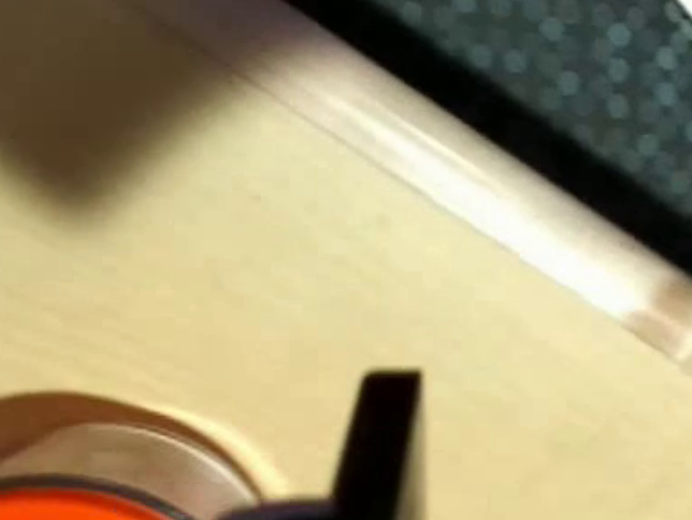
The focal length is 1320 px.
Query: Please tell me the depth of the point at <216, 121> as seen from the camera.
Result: 48.7 cm.
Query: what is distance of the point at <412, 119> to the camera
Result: The point at <412, 119> sits about 48.5 cm away.
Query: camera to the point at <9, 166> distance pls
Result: Approximately 50.1 cm.
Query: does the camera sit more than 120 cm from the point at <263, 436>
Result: No.
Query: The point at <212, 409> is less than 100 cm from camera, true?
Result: Yes.
